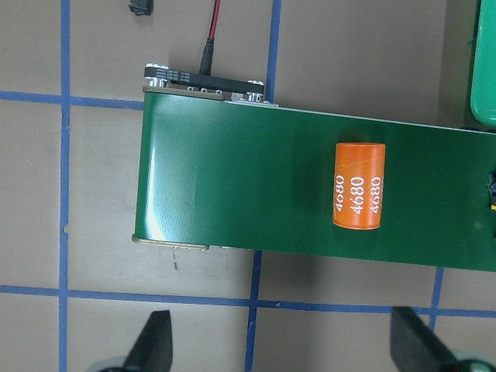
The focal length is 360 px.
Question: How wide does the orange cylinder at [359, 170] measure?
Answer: around 1.7 in

